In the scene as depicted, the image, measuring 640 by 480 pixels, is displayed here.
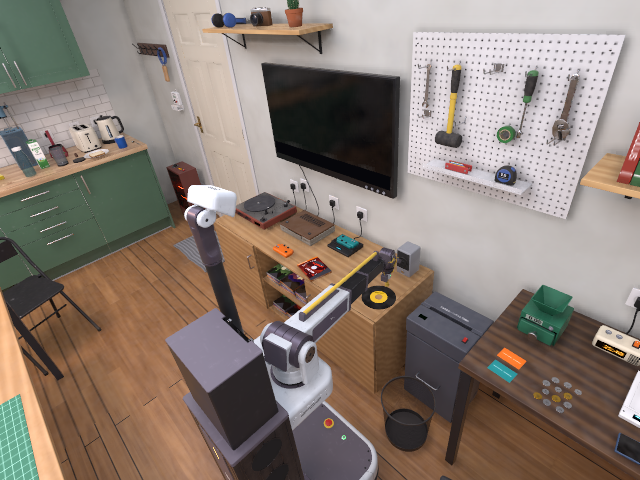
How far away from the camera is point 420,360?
1.92 m

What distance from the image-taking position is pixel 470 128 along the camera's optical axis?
5.062 ft

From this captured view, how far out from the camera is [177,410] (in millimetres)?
2202

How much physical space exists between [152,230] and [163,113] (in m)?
1.22

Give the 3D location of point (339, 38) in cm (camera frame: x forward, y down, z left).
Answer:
(184.6, -98.4, -9.5)

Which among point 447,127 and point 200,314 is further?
point 200,314

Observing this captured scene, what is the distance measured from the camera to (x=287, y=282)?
95.74 inches

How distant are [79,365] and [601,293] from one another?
2992mm

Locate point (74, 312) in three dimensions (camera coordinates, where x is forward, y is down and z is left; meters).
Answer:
(2.992, 0.574, 1.943)

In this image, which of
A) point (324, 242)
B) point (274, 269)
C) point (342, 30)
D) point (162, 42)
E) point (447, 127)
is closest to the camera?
point (447, 127)

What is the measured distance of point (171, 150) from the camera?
13.775 ft

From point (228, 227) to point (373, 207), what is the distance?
3.434 feet

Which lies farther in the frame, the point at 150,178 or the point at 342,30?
the point at 150,178

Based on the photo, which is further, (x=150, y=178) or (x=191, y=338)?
(x=150, y=178)

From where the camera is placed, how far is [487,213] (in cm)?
168.7

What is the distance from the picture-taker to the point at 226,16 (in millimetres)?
2115

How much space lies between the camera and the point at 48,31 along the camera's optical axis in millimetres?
2889

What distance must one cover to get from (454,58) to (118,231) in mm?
3242

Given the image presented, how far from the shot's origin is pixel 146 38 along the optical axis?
3407 mm

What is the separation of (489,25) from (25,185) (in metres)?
3.27

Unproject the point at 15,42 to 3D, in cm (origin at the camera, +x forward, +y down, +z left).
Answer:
(278.5, -145.5, 224.3)

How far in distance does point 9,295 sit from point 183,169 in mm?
1783

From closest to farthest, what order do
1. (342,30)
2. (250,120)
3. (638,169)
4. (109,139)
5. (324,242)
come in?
(638,169), (342,30), (324,242), (250,120), (109,139)
